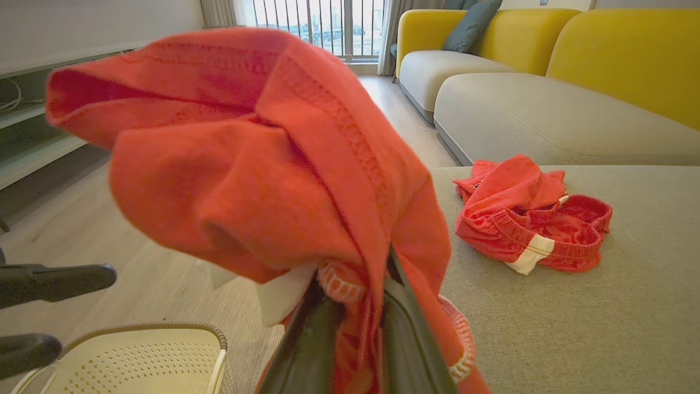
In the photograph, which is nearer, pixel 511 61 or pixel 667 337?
pixel 667 337

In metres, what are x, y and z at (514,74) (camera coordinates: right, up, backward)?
(0.838, 0.621, -1.439)

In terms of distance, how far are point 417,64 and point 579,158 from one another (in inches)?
66.58

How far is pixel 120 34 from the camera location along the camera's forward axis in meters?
1.92

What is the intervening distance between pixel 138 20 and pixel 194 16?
94.9 cm

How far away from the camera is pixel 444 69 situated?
5.743 feet

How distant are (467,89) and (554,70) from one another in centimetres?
64.6

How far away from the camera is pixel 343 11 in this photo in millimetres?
3650

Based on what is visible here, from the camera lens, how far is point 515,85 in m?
1.23

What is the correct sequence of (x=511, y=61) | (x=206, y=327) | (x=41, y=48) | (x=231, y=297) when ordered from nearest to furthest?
1. (x=206, y=327)
2. (x=231, y=297)
3. (x=41, y=48)
4. (x=511, y=61)

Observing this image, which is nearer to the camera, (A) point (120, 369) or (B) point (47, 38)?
(A) point (120, 369)

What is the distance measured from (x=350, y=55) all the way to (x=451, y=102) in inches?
112.89

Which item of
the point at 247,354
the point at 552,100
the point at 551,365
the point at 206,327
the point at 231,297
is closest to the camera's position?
the point at 551,365

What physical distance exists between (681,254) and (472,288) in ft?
0.86

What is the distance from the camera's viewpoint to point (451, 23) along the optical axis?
2.56m

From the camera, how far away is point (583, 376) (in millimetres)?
223

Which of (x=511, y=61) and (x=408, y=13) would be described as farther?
(x=408, y=13)

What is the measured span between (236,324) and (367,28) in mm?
4022

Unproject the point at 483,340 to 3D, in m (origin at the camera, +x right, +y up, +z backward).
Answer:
(0.126, -0.136, -0.268)

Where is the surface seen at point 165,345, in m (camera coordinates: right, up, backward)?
(-0.343, -0.276, -0.538)

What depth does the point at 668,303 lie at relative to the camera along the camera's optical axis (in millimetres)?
264

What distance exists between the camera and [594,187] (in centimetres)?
45.3

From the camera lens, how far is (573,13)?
4.943 ft
